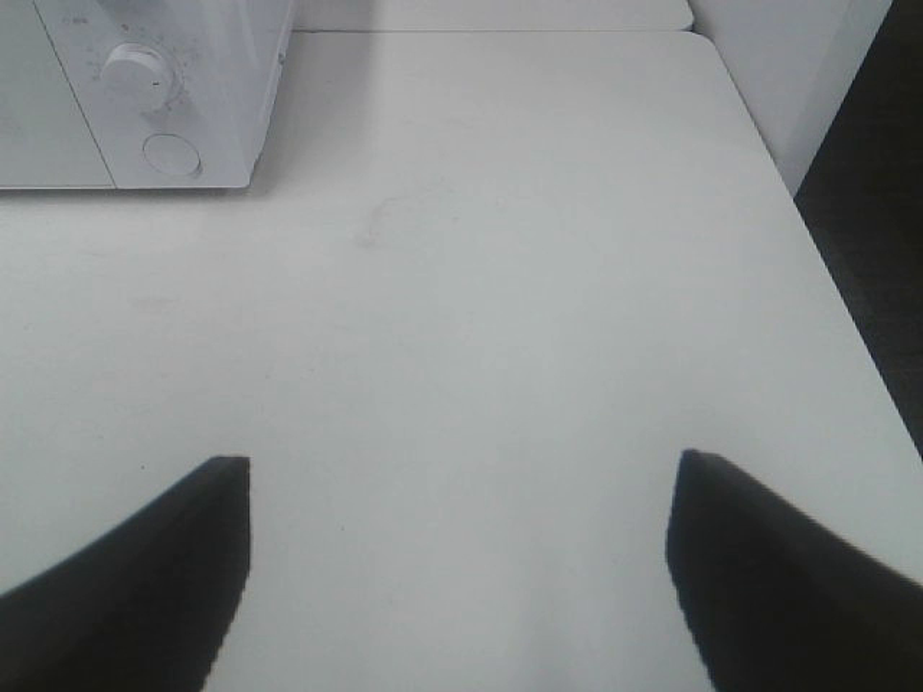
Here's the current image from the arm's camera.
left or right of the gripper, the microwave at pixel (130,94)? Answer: Left
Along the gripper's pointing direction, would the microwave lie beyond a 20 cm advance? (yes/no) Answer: Yes
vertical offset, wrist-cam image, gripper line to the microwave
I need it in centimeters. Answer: 4.2 cm up
